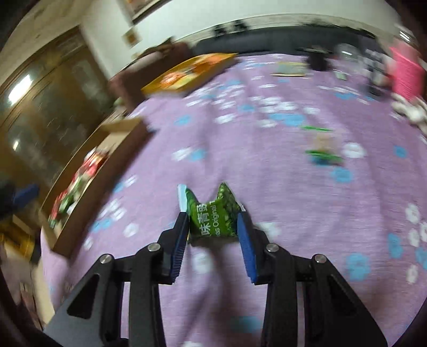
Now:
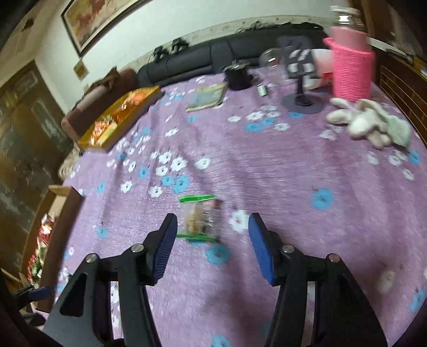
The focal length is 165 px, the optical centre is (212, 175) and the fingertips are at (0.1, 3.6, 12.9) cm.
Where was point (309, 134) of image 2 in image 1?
[383, 113]
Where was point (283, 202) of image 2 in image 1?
[377, 146]
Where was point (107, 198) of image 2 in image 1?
[198, 127]
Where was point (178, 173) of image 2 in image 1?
[289, 111]
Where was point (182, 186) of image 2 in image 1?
[297, 122]
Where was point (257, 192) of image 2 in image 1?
[360, 136]
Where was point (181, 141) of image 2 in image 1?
[281, 93]
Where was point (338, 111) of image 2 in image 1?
[400, 103]
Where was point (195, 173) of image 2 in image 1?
[306, 115]
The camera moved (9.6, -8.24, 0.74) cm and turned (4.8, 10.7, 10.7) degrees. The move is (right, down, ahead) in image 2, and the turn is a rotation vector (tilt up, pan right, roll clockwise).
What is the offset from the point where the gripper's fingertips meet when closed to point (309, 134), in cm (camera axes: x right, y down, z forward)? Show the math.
Same point in image 1: (383, 113)
Lens distortion: too large to triangulate
Depth by eye ≈ 18.6 cm
Right of the camera ≈ 12.9 cm
Down from the camera ≈ -5.4 cm
Offset = (right, down, depth) - fingertips = (12.9, -5.4, 18.6) - (0.1, 3.6, 12.9) = (12.8, -9.0, 5.7) cm
Between the fingers? no
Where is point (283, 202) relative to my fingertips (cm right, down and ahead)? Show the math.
Same point in image 1: (377, 146)
Lens distortion: too large to triangulate
Depth by eye ≈ 14.6 cm
Right of the camera ≈ 6.9 cm
Down from the camera ≈ 2.5 cm
Offset = (right, down, depth) - fingertips = (6.9, 2.5, 14.6) - (0.1, 3.6, 12.9) = (6.8, -1.1, 1.7) cm
Between the fingers? no
